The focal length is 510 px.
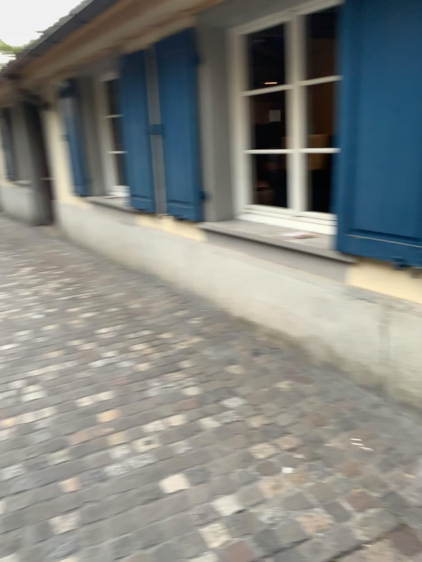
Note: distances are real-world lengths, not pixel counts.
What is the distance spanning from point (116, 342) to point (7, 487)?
4.57ft

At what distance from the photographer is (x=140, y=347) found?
323cm

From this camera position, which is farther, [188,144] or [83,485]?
[188,144]

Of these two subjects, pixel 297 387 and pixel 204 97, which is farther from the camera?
pixel 204 97

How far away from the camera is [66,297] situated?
4358mm

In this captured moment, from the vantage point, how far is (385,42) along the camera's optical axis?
204 cm

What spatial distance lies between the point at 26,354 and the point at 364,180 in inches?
90.5

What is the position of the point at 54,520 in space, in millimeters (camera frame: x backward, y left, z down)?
(-1829, 565, 868)

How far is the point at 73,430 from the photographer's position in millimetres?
2369

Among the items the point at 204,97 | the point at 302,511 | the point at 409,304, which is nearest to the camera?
the point at 302,511

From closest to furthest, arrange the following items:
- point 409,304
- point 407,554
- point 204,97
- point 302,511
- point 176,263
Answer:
1. point 407,554
2. point 302,511
3. point 409,304
4. point 204,97
5. point 176,263

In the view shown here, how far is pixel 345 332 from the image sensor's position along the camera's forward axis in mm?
2543

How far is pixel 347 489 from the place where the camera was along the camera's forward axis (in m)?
1.91

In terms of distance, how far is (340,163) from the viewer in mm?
2351

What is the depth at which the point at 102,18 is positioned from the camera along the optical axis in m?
3.62

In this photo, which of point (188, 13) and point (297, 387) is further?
point (188, 13)

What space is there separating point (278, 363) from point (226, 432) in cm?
69

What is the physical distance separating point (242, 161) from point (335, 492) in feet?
7.56

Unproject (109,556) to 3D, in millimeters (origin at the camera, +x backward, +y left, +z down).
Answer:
(-1657, 332, 903)

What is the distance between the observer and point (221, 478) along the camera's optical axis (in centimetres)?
200

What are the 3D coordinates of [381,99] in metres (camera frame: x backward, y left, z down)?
(-2.10, -0.70, -0.75)

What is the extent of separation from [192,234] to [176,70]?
115cm

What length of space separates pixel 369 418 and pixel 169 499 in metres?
0.99
